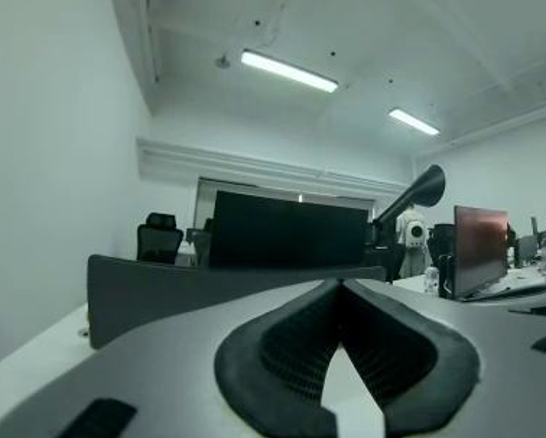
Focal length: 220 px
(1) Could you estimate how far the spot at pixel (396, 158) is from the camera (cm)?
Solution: about 409.4 centimetres
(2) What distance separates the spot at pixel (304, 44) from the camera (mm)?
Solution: about 2316 millimetres
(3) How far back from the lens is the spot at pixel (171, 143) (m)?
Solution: about 3.099 metres
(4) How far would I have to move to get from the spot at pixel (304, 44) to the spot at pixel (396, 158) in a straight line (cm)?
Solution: about 314.3 centimetres
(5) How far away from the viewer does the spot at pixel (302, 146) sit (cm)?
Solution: about 364.9 centimetres
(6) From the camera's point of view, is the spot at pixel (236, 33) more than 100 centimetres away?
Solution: yes
